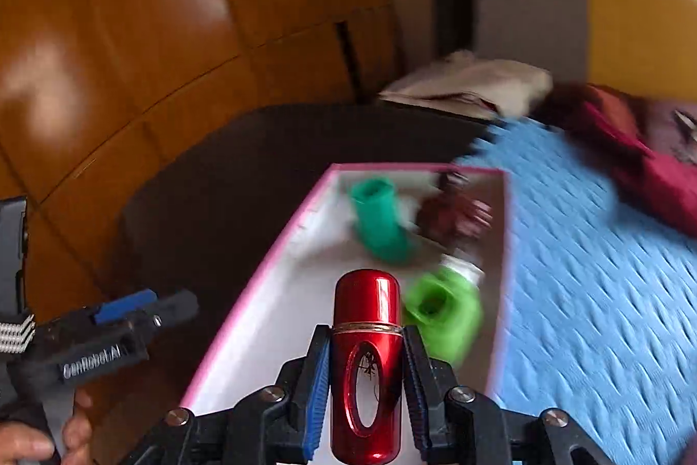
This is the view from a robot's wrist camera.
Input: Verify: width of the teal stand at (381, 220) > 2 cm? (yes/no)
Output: yes
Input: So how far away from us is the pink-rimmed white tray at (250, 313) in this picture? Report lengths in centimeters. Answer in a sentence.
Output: The distance from the camera to the pink-rimmed white tray at (250, 313) is 24.0 cm.
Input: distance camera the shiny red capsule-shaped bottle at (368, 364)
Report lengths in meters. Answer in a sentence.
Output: Looking through the camera, the shiny red capsule-shaped bottle at (368, 364) is about 0.103 m away.
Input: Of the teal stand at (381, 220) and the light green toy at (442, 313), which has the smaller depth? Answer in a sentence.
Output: The teal stand at (381, 220) and the light green toy at (442, 313) differ in depth, and the closer of them is the light green toy.
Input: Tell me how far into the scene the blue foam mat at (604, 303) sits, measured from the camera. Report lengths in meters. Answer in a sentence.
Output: Looking through the camera, the blue foam mat at (604, 303) is about 0.190 m away.
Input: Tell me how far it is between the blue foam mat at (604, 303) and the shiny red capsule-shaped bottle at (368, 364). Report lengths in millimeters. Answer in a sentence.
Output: Measured in 3D, the distance from the blue foam mat at (604, 303) to the shiny red capsule-shaped bottle at (368, 364) is 203 mm.
